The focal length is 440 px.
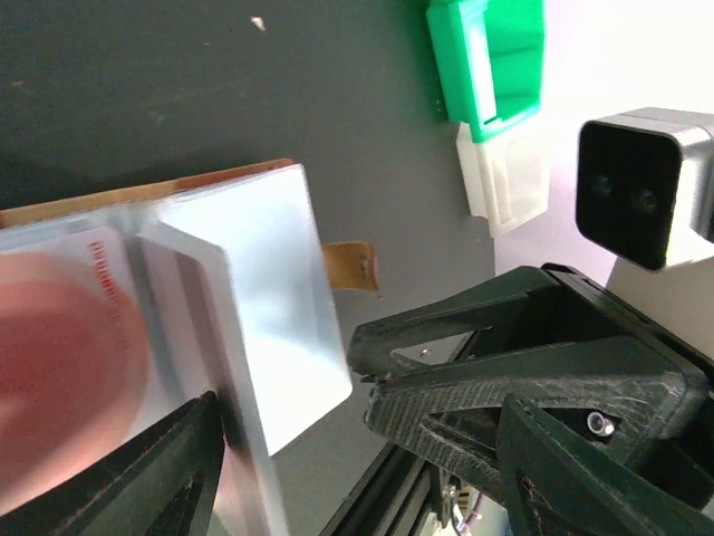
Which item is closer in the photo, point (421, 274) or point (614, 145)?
point (614, 145)

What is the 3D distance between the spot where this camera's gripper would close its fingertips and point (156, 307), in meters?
0.058

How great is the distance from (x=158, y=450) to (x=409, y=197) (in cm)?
26.3

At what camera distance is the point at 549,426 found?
0.077m

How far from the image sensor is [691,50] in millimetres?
546

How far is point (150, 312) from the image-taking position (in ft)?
0.357

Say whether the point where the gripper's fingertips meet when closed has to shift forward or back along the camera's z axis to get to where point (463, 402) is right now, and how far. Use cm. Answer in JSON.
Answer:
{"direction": "forward", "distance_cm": 2.2}

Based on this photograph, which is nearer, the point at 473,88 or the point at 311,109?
the point at 311,109

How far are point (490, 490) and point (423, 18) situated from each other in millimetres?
333

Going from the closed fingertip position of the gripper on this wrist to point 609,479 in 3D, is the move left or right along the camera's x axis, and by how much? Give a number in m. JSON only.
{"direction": "right", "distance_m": 0.034}

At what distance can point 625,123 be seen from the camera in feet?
0.418

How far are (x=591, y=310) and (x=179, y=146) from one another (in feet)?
0.468

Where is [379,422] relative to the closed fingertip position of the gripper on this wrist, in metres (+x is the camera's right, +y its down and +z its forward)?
(0.006, 0.009, 0.025)

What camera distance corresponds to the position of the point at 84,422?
9.6cm

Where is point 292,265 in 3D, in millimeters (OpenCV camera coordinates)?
(-22, -2, 152)

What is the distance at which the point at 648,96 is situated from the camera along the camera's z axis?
0.572 meters

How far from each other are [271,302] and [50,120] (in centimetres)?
7.7

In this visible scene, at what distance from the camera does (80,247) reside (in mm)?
95

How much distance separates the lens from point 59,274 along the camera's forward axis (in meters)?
0.091

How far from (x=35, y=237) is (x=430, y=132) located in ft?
1.014

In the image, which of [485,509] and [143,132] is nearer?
[143,132]

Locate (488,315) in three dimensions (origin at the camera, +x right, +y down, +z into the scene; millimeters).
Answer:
(46, 16, 155)

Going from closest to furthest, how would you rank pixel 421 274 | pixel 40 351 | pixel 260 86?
1. pixel 40 351
2. pixel 260 86
3. pixel 421 274

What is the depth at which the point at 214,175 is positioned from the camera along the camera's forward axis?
0.427 feet

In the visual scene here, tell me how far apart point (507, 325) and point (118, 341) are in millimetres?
126

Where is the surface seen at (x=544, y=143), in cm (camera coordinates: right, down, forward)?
(22.8, -15.4, 52.7)

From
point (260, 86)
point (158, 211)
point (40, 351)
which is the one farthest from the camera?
point (260, 86)
